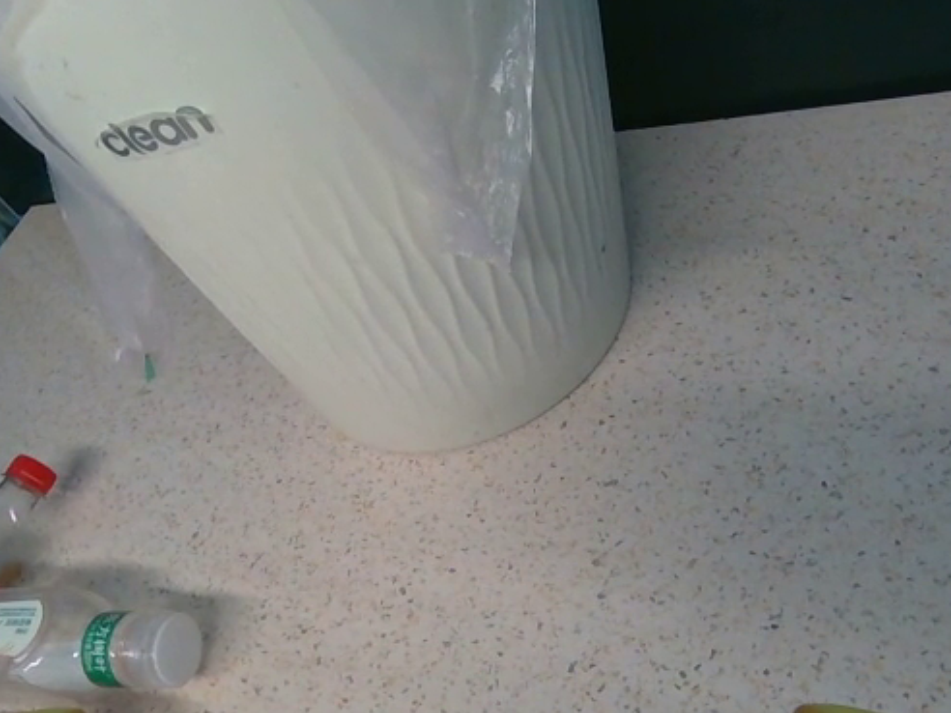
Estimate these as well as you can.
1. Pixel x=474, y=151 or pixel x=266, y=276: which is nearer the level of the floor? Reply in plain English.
It's pixel x=266, y=276.
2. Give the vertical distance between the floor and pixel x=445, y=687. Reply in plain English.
Its height is 0.0 cm.
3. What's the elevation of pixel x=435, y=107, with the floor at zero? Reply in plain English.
It's 20.4 cm up.
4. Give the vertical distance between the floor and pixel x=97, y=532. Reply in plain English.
It's 0.0 cm up.
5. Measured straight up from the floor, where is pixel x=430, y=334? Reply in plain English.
Its height is 10.0 cm.
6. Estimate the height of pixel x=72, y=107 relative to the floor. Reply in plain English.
Its height is 24.4 cm.
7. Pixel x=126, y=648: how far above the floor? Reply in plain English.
Its height is 4.6 cm.
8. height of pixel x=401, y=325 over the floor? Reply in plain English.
It's 11.2 cm up.
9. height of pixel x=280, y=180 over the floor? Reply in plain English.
It's 20.0 cm up.
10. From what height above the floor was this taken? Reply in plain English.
The camera is at 33.4 cm.
